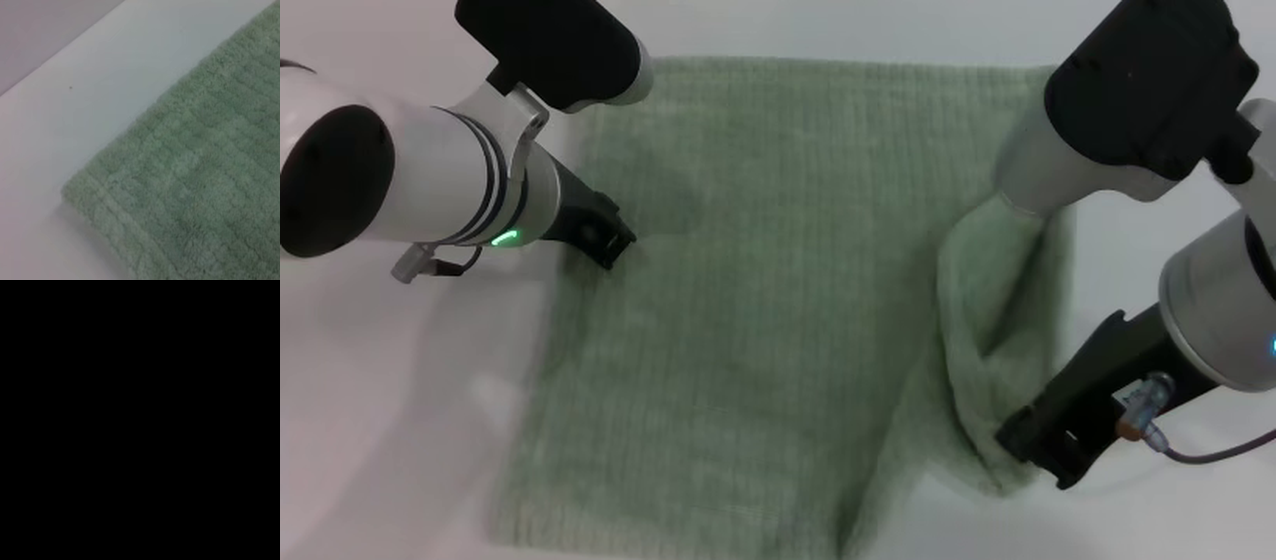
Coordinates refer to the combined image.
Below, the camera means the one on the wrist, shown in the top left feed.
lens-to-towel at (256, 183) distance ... 209 mm
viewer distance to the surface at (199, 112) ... 240 mm
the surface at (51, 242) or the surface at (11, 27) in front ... the surface at (51, 242)
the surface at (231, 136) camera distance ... 227 mm
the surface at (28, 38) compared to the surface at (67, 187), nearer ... the surface at (67, 187)
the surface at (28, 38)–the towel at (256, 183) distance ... 198 mm
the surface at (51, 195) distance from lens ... 261 mm
